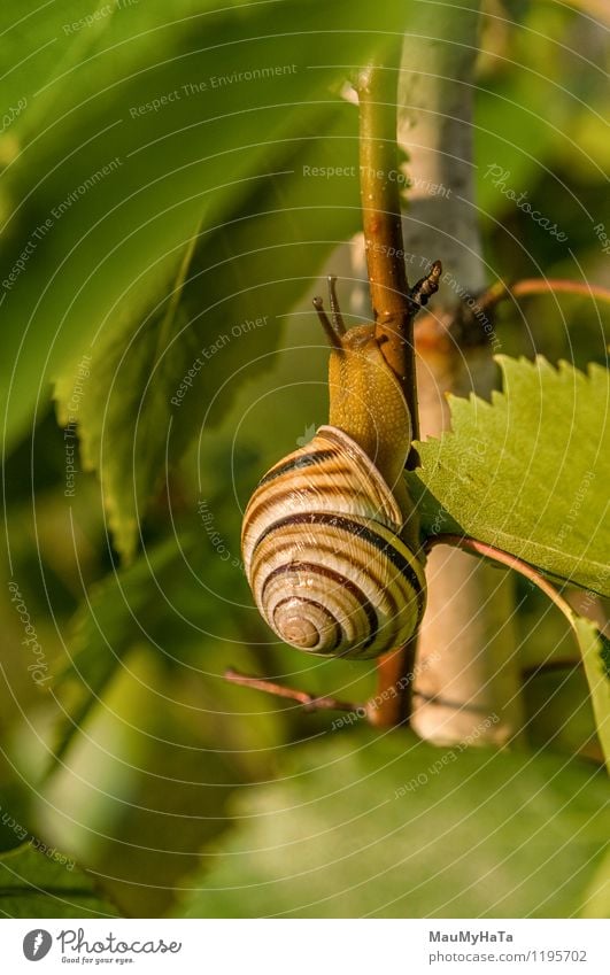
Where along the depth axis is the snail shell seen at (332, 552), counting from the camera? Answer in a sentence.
It's 5.3 inches away.

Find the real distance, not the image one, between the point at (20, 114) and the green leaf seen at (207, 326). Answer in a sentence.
They're about 1.1 inches apart.

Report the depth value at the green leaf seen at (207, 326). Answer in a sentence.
Its depth is about 5.7 inches.

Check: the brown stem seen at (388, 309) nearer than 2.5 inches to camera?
no

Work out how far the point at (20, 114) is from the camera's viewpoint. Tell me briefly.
5.1 inches.

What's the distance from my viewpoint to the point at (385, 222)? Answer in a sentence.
It's 5.2 inches away.

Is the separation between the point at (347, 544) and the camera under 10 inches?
yes

